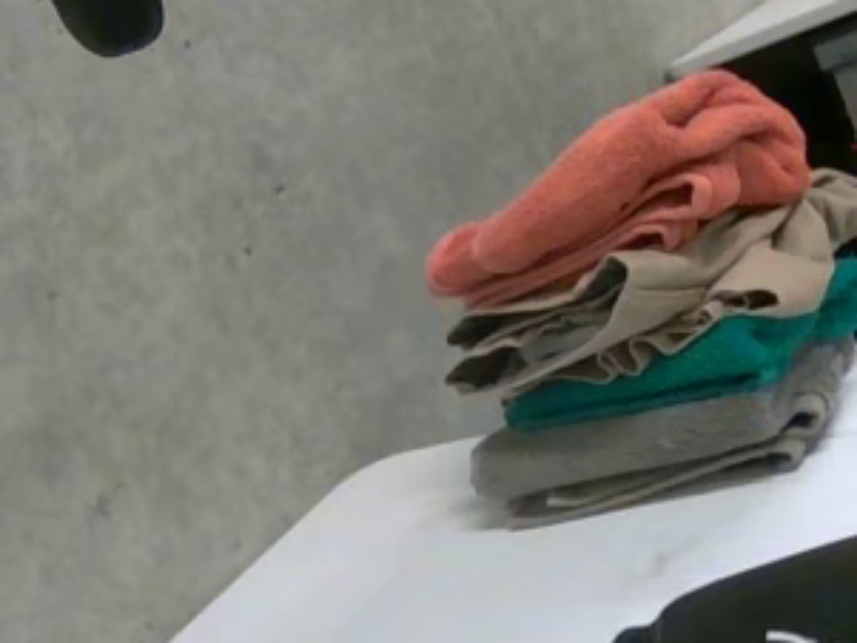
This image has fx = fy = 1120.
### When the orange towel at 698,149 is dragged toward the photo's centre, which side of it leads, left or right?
Left.

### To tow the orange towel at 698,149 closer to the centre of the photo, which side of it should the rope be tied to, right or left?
Left.

